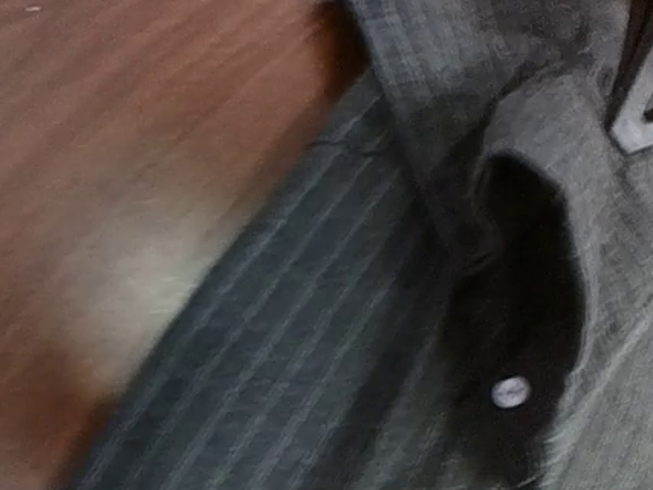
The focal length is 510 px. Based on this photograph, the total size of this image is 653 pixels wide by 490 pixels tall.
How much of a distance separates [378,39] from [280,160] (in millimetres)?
70

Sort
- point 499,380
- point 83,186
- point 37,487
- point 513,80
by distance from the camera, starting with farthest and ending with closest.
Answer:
point 513,80
point 499,380
point 83,186
point 37,487

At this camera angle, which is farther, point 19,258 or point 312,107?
point 312,107

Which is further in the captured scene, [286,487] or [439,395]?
[439,395]

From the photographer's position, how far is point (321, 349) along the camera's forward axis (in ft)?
0.562

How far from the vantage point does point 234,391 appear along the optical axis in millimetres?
158

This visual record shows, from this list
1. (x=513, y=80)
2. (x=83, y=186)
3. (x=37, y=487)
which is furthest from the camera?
(x=513, y=80)

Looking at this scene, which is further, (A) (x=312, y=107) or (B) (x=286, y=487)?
(A) (x=312, y=107)

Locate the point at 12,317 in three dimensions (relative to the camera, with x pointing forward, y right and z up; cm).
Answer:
(14.7, -10.3, -2.2)

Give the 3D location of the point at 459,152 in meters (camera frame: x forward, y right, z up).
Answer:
(0.207, 0.055, 0.039)

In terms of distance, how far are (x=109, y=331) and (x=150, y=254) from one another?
3.0 cm

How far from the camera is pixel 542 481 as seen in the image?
0.183m

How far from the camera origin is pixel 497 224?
0.646 feet

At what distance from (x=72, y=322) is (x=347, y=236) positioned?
99 mm

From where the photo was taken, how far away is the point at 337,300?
0.579 feet

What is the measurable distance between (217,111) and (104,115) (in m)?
0.043

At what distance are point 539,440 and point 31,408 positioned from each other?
0.182 meters

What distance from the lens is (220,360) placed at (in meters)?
0.158

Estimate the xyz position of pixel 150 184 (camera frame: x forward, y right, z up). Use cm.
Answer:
(17.5, -6.2, 2.2)

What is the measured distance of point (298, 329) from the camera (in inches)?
6.67

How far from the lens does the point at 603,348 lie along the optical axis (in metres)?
0.210

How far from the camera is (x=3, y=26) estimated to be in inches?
6.64

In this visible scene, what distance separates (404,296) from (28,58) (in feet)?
0.562
